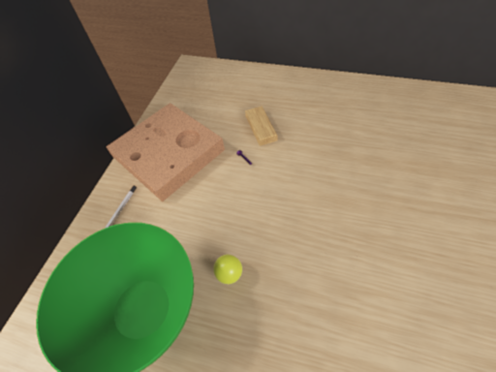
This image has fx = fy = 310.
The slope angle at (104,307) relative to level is 45°.
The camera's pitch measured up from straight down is 34°.
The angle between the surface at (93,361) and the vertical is 32°.
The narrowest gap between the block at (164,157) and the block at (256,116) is 6.3 centimetres.
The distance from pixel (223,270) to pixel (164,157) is 23.3 centimetres.
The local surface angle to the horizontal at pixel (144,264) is 48°.
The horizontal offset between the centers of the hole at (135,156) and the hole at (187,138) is 9.6 centimetres.
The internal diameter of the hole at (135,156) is 2.0 centimetres.
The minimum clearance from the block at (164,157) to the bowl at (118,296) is 9.4 centimetres.
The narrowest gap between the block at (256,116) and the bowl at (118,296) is 25.0 centimetres.
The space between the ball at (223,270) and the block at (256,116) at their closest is 22.3 centimetres.
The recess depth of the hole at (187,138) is 1.0 centimetres.
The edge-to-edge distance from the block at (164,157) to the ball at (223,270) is 15.3 centimetres.
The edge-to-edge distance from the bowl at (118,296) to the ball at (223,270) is 3.9 centimetres.
